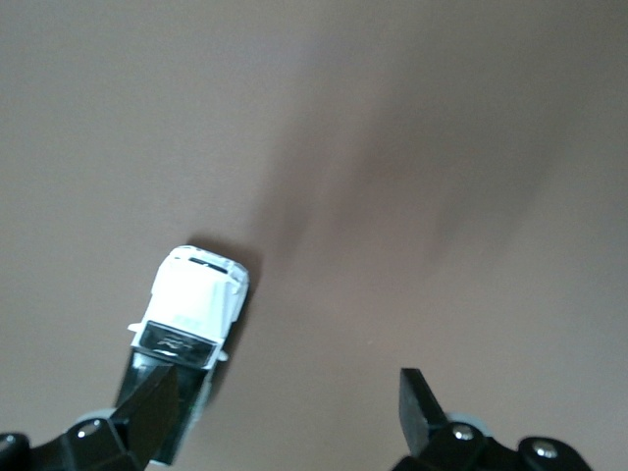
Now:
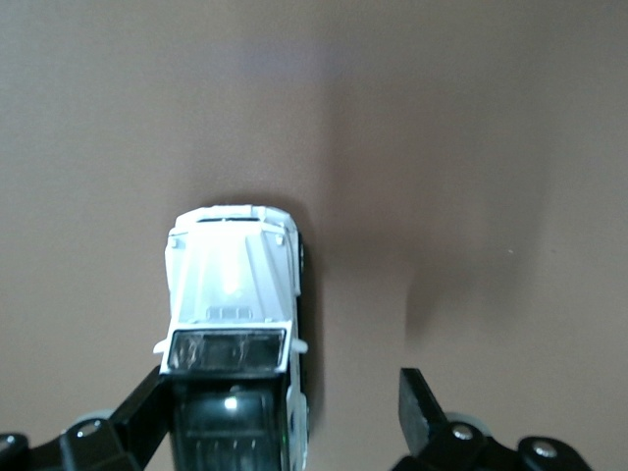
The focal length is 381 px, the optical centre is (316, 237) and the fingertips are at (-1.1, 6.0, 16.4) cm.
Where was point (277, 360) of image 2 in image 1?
[205, 360]
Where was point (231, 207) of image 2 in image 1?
[212, 255]
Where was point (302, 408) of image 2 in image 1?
[206, 392]
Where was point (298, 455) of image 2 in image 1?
[193, 419]
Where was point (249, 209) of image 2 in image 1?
[223, 261]
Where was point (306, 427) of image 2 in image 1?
[205, 403]
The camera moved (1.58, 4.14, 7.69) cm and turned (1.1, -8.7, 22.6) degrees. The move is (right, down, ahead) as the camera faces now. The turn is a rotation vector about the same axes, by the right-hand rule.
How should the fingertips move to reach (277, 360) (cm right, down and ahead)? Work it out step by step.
Same point in image 1: (205, 360)
Lens distortion: small
Without the rotation = (205, 360) rotated by (-1.1, 8.7, -22.6) degrees = (319, 387)
Shift in x = 319 - 277 = 42 px
Pixels from centre = 319 - 316 = 3 px
Depth = (focal length × move right - pixels from centre × move ahead) / shift = (381 × 1.58 - 3 × 7.69) / 42 = (601.98 - 23.07) / 42 = 578.91 / 42 = 13.8 cm
Right of the camera = (x - centre x) × depth / focal length = (277 - 316) × 13.8 / 381 = -1.4 cm
Down from the camera = (y - centre y) × depth / focal length = (360 - 237) × 13.8 / 381 = 4.5 cm
Offset = (right, down, depth) - fingertips = (-1.4, 4.5, 13.8) - (-1.1, 6.0, 16.4) = (-0.3, -1.5, -2.6) cm
Between the fingers? maybe
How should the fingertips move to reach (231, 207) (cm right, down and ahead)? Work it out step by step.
Same point in image 1: (212, 255)
Lens distortion: small
Without the rotation = (212, 255) rotated by (-1.1, 8.7, -22.6) degrees = (286, 288)
Shift in y = 288 - 207 = 81 px
Pixels from centre = 288 - 237 = 51 px
Depth = (focal length × move down - pixels from centre × move ahead) / shift = (381 × 4.14 - 51 × 7.69) / 81 = (1577.34 - 392.19) / 81 = 1185.15 / 81 = 14.6 cm
Right of the camera = (x - centre x) × depth / focal length = (231 - 316) × 14.6 / 381 = -3.3 cm
Down from the camera = (y - centre y) × depth / focal length = (207 - 237) × 14.6 / 381 = -1.1 cm
Offset = (right, down, depth) - fingertips = (-3.3, -1.1, 14.6) - (-1.1, 6.0, 16.4) = (-2.2, -7.1, -1.8) cm
Between the fingers? no
